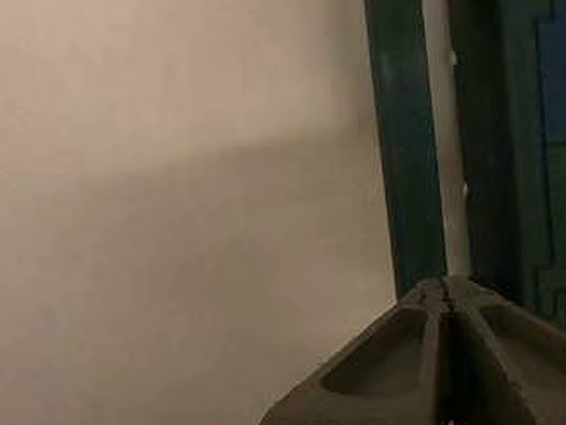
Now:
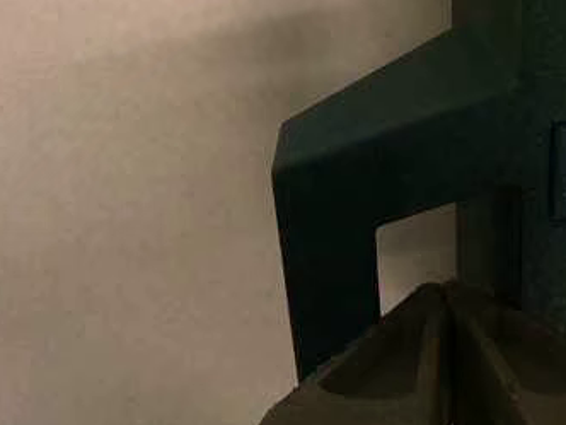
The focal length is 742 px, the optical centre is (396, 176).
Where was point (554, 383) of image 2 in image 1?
on the gripper
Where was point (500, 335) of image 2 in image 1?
on the gripper
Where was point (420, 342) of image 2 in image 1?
on the gripper
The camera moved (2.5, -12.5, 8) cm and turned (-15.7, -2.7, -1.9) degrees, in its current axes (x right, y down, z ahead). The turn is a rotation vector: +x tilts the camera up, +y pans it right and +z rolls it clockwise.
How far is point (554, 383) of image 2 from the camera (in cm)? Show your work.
In image 1: it moves with the camera, so can't triangulate
Depth by eye ≈ 9.1 cm
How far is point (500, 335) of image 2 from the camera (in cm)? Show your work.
In image 1: it moves with the camera, so can't triangulate
Depth by eye ≈ 10.9 cm
